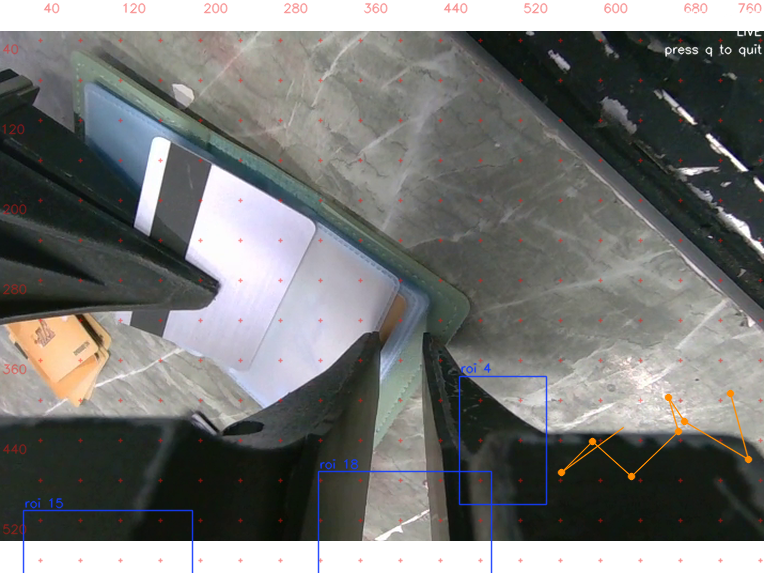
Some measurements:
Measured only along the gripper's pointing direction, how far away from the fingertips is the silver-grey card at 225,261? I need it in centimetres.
About 2.8cm.
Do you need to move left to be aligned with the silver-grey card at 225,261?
Yes
